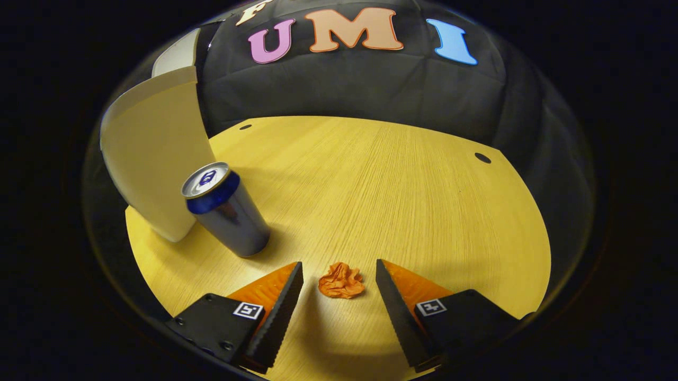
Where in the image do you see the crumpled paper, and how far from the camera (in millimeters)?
(341, 280), 145 millimeters

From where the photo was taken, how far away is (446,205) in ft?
0.700

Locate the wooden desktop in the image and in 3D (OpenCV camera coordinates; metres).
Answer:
(402, 201), at (0.091, -0.009, 0.223)

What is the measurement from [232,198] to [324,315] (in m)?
0.140

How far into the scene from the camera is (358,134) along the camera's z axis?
399mm

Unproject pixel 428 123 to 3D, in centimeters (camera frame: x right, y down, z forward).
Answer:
(31.9, -32.7, 47.2)

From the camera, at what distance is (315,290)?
5.74 inches

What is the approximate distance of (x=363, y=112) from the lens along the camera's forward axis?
1.763ft

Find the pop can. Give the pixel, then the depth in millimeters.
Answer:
[225,209], 122 millimeters

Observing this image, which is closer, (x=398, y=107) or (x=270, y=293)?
(x=270, y=293)

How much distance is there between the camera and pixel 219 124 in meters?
0.726

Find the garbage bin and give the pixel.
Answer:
(151,159)

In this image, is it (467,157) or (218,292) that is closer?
(218,292)

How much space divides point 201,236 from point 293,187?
167 mm

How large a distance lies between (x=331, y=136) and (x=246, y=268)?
1.199ft

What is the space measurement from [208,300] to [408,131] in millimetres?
547

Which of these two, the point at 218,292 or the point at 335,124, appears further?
the point at 335,124

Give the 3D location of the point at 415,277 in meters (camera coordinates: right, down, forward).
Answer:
(0.058, 0.057, 0.108)

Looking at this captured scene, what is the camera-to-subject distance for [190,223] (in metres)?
0.204

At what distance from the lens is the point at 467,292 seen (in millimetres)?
66

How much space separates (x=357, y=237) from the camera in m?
0.187
